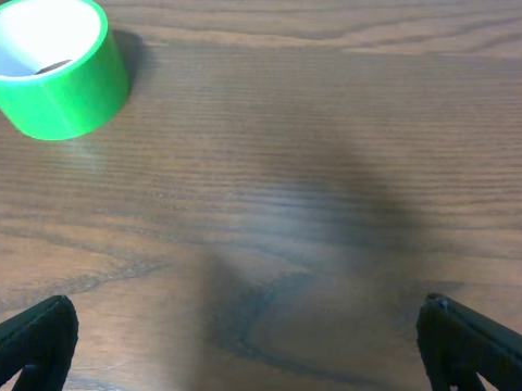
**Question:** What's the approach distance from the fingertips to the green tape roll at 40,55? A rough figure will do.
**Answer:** 8 inches

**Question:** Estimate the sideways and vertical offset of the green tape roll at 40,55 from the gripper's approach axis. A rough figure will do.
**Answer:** left: 6 inches and up: 2 inches

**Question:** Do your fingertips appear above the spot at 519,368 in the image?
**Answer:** yes

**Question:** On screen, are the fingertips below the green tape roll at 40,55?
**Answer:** yes

